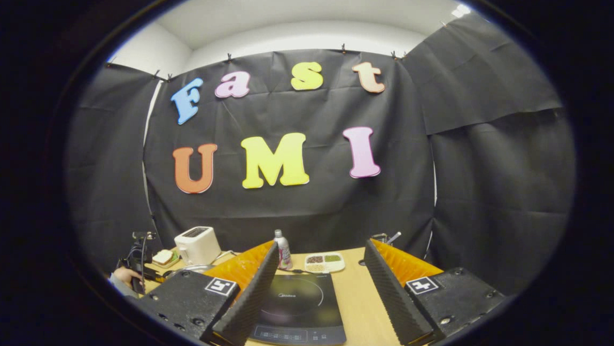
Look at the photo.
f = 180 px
**Question:** Camera-to-spot at x=368, y=210 range?
[a] 125.6 centimeters [b] 256.7 centimeters [c] 87.9 centimeters [d] 179.6 centimeters
**Answer:** [c] 87.9 centimeters

**Question:** Camera-to-spot at x=410, y=189 range?
[a] 187.0 centimeters [b] 85.2 centimeters
**Answer:** [b] 85.2 centimeters

**Question:** Camera-to-spot at x=355, y=179 range?
[a] 24.9 centimeters [b] 88.6 centimeters [c] 46.9 centimeters [d] 167.2 centimeters
**Answer:** [b] 88.6 centimeters

**Question:** Camera-to-spot at x=458, y=231 range?
[a] 57.7 centimeters [b] 98.4 centimeters
**Answer:** [a] 57.7 centimeters

**Question:** Camera-to-spot at x=178, y=185 range?
[a] 43.7 centimeters [b] 22.1 centimeters [c] 86.3 centimeters
**Answer:** [c] 86.3 centimeters

**Question:** Camera-to-spot at x=438, y=262 range?
[a] 515.3 centimeters [b] 67.9 centimeters [c] 262.3 centimeters [d] 133.5 centimeters
**Answer:** [b] 67.9 centimeters

**Question:** need distance the spot at x=355, y=179 to the spot at x=416, y=71
[a] 96.5 centimeters [b] 152.2 centimeters
**Answer:** [a] 96.5 centimeters

**Question:** How far from the spot at x=458, y=231 is the spot at x=368, y=210?
[a] 26.4 centimeters [b] 221.8 centimeters [c] 109.1 centimeters [d] 53.7 centimeters
**Answer:** [d] 53.7 centimeters

